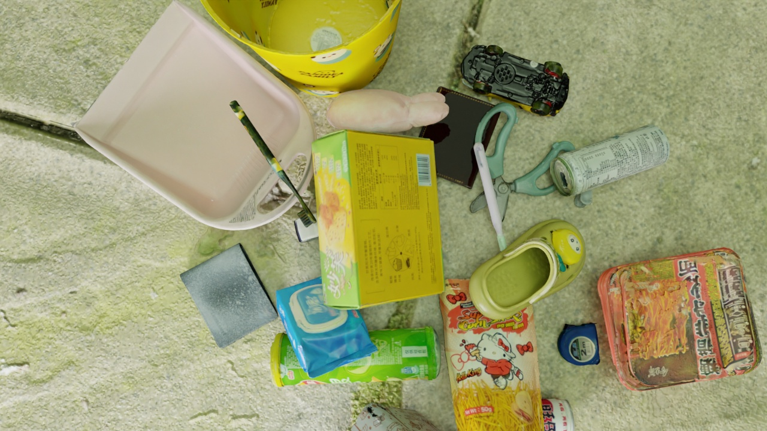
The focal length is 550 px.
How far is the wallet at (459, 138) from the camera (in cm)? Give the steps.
Edges: (470, 96), (439, 177)
Real span across the line of sight ≈ 12.1 cm
Span in pixels = √((470 − 439)² + (177 − 96)²) = 87 px
Distance = focal length × real span / span in pixels = 550 × 12.1 / 87 = 76.5 cm
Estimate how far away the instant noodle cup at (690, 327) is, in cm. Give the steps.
Edges: (606, 333), (751, 305)
Real span across the line of sight ≈ 19.4 cm
Span in pixels = √((751 − 606)² + (333 − 305)²) = 148 px
Distance = focal length × real span / span in pixels = 550 × 19.4 / 148 = 72.1 cm
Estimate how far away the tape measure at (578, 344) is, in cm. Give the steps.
Edges: (582, 324), (582, 365)
Real span across the line of sight ≈ 5.7 cm
Span in pixels = 365 − 324 = 41 px
Distance = focal length × real span / span in pixels = 550 × 5.7 / 41 = 76.5 cm
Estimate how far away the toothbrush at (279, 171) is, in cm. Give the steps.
Edges: (234, 100), (310, 224)
Real span across the line of sight ≈ 17.8 cm
Span in pixels = √((310 − 234)² + (224 − 100)²) = 145 px
Distance = focal length × real span / span in pixels = 550 × 17.8 / 145 = 67.5 cm
